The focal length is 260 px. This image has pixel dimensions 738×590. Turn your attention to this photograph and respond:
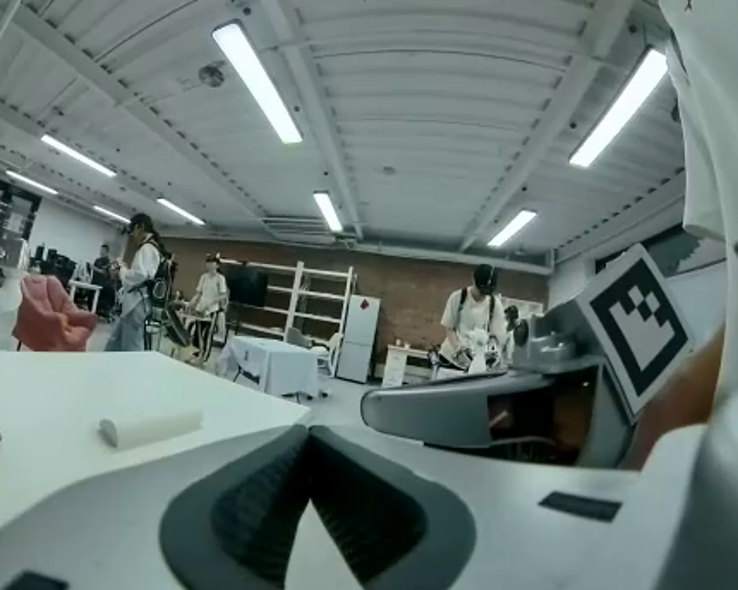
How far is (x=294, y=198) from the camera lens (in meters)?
3.860

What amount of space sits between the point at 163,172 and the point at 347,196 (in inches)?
115.26

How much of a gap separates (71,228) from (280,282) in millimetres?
4333

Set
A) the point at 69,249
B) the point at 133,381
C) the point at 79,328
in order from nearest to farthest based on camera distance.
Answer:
the point at 133,381 < the point at 79,328 < the point at 69,249

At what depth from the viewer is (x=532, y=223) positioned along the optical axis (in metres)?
3.605

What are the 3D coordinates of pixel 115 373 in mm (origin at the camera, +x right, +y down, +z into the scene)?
(-568, 188, 401)

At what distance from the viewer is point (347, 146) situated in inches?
100.90

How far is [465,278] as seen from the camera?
4.904m

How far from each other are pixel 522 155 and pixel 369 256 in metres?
3.009

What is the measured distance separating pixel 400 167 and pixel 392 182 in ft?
1.189

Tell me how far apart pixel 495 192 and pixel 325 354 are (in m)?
2.819

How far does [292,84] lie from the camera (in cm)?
173.4

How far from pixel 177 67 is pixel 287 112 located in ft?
3.654

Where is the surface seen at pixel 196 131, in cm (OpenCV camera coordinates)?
(-186.8, -192.3, 221.7)

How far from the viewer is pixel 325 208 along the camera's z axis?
133.18 inches

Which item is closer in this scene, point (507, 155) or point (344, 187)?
point (507, 155)

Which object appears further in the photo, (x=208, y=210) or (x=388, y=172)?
(x=208, y=210)

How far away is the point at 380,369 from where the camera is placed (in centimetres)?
449.7

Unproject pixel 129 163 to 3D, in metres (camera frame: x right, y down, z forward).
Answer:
(-3.532, -2.090, 2.613)

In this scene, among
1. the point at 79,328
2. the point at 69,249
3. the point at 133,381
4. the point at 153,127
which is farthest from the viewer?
the point at 69,249

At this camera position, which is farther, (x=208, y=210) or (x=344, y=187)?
(x=208, y=210)

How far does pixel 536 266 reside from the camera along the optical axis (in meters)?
4.615

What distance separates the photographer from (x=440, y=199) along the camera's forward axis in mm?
3493
